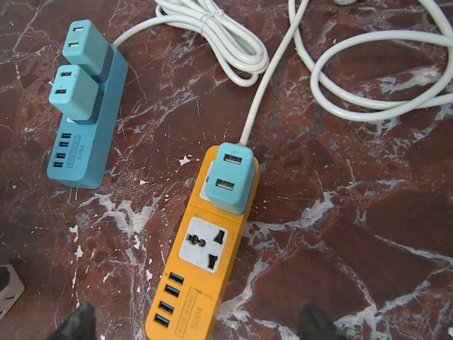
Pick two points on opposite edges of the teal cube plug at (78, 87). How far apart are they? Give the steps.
Physical size ≈ 4.7 cm
Edge pixels: (69, 118), (84, 70)
Size in pixels = √((84 − 69)² + (118 − 70)²) = 50 px
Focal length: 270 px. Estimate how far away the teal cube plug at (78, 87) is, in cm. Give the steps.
Distance = focal length × physical size ÷ size in pixels = 270 × 4.7 ÷ 50 = 25.4 cm
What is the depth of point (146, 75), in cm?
33.2
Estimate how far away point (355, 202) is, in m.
0.232
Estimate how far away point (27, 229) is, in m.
0.308
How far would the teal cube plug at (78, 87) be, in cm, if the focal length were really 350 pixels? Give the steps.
Distance = focal length × physical size ÷ size in pixels = 350 × 4.7 ÷ 50 = 32.9 cm
